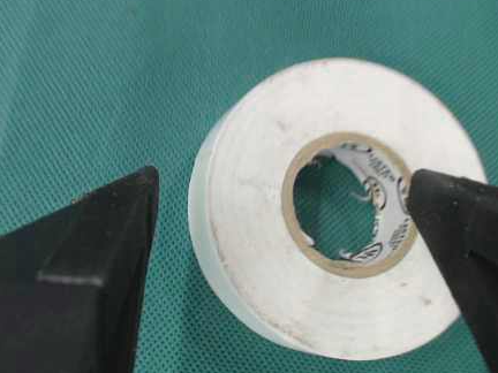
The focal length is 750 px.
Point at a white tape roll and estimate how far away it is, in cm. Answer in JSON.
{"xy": [374, 304], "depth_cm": 18.3}
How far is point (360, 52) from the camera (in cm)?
21.8
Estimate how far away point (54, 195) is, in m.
0.196
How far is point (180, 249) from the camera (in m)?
0.198
